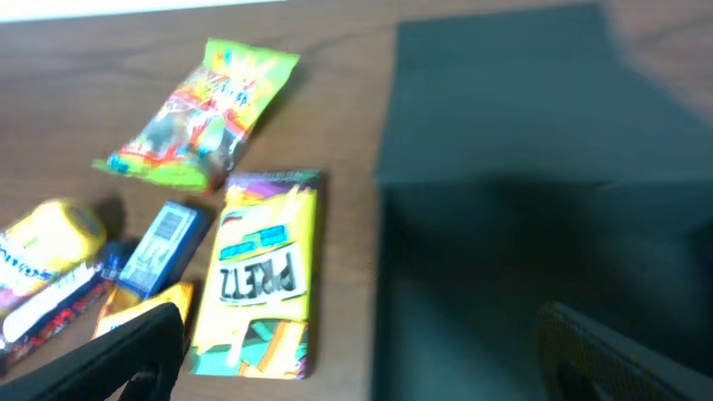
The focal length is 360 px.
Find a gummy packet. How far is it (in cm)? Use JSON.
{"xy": [179, 155], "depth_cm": 32.4}
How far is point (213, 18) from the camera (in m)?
0.460
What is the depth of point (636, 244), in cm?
24.4
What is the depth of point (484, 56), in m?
0.346
